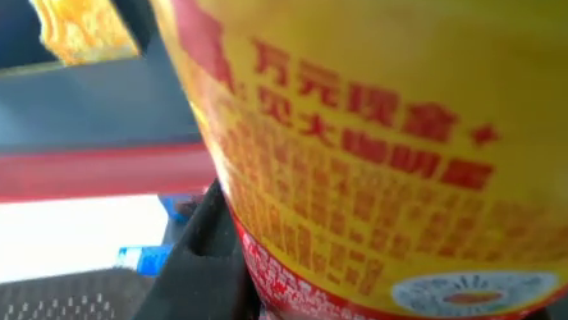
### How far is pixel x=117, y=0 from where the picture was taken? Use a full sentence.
The distance between the lens and pixel x=117, y=0 is 341 mm.

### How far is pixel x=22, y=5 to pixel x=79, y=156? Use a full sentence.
Taking depth into account, pixel x=22, y=5 and pixel x=79, y=156 are 126 mm apart.

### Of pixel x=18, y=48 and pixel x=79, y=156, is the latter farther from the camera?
no

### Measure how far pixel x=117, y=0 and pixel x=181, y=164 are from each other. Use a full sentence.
A straight line from pixel x=117, y=0 to pixel x=181, y=164 would be 141 mm long.

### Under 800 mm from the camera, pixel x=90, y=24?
yes

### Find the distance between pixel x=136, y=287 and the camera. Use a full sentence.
Along the camera's viewing axis, pixel x=136, y=287 is 314 mm out.

